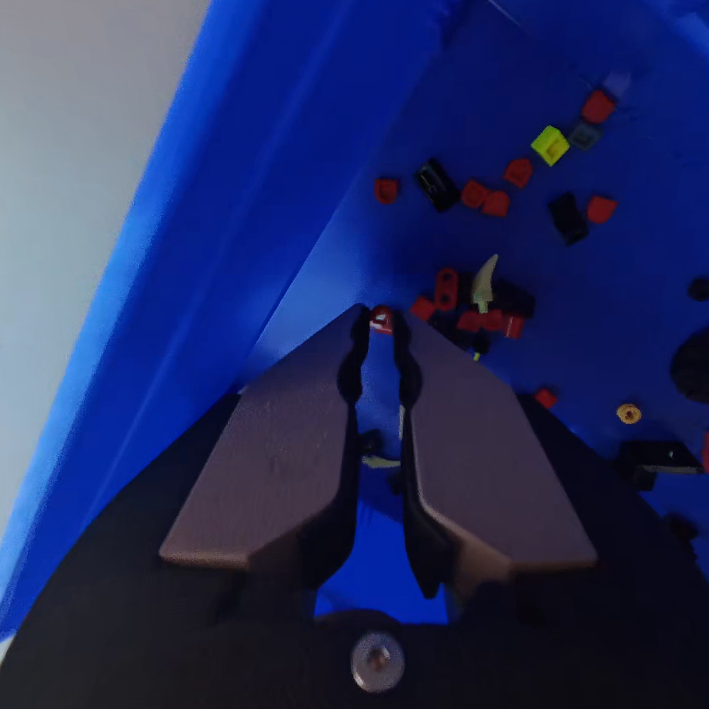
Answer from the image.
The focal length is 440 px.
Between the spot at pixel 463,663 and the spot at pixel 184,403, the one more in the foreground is the spot at pixel 463,663.
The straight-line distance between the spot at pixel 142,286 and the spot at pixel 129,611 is 47 mm.
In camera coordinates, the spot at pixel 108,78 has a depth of 155 mm.
